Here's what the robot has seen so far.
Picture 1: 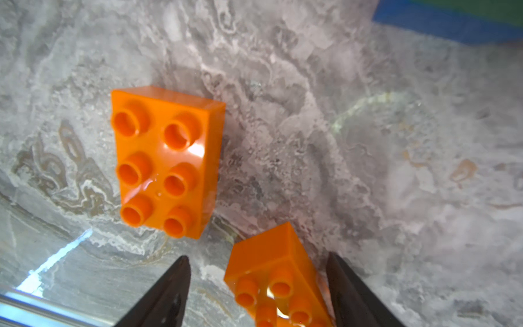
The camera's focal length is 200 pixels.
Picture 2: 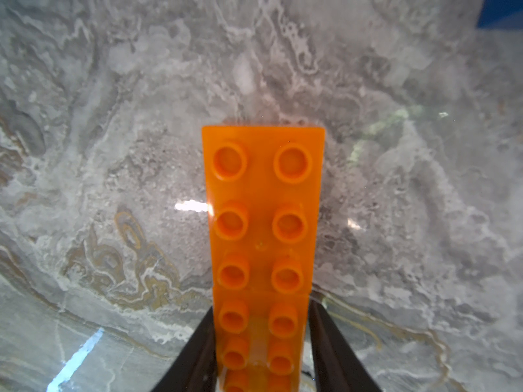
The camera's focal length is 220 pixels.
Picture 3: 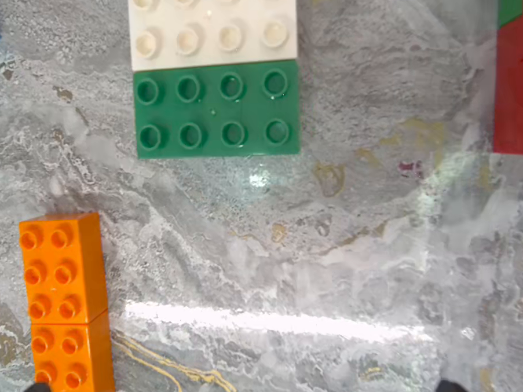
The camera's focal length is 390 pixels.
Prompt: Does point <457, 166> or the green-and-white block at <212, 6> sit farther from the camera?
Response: Point <457, 166>.

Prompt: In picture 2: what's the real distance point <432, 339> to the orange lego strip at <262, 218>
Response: Around 9.7 cm.

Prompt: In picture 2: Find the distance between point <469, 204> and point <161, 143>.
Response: Around 11.0 cm.

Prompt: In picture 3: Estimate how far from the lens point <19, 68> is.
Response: Around 19.4 cm.

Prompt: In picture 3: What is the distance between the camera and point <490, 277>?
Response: Around 17.8 cm.

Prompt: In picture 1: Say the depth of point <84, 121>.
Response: Around 8.4 cm.

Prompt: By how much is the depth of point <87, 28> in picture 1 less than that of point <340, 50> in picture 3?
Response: 10.4 cm.

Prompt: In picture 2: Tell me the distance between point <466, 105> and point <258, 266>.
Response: Around 7.9 cm.

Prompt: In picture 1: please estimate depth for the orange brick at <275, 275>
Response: Around 7.7 cm.

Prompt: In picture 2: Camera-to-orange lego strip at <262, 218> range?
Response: Around 6.2 cm.

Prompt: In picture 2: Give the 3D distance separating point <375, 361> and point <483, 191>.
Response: Around 8.2 cm.

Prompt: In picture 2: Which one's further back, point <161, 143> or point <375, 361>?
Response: Point <375, 361>.

